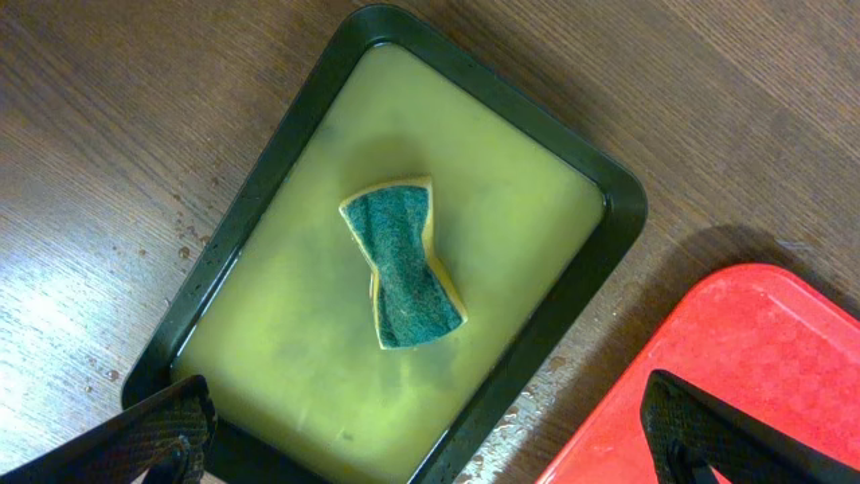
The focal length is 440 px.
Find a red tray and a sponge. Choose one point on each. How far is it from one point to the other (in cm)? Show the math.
Red tray: pixel (757, 340), depth ≈ 28.2 cm
Sponge: pixel (419, 311), depth ≈ 24.6 cm
Difference in the image plane ≈ 22.1 cm
Depth difference = 28.2 - 24.6 = 3.6 cm
Total distance = √(difference in the image plane² + depth difference²) = √(22.1² + 3.6²) = 22.4 cm
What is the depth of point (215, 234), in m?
0.23
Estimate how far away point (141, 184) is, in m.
0.26
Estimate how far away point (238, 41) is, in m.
0.25
